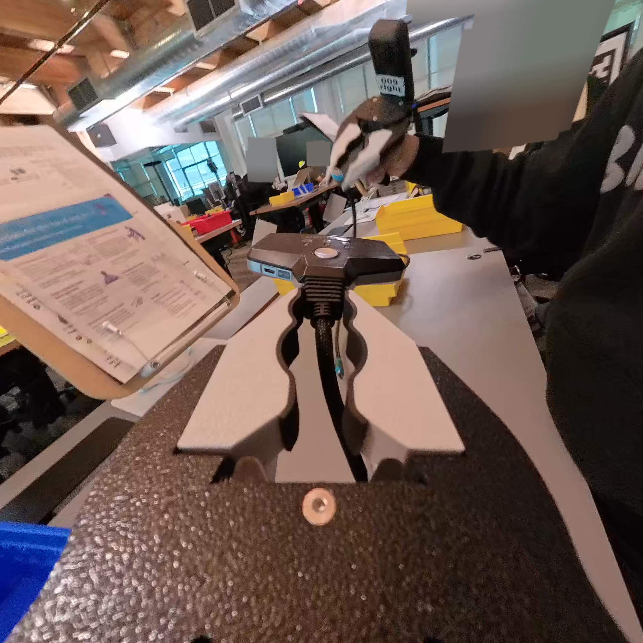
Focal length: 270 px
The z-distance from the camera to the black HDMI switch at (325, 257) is 161 millimetres.
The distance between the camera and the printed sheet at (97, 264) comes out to 433 millimetres.
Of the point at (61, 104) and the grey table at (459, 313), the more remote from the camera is the point at (61, 104).
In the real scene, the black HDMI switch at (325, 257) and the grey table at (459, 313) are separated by 429 millimetres, point to point.
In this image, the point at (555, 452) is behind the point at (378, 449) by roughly 203 millimetres.
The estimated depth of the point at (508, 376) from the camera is 359 millimetres.
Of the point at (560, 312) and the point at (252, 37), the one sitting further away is the point at (252, 37).
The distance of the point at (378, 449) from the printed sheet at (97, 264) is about 537 millimetres.
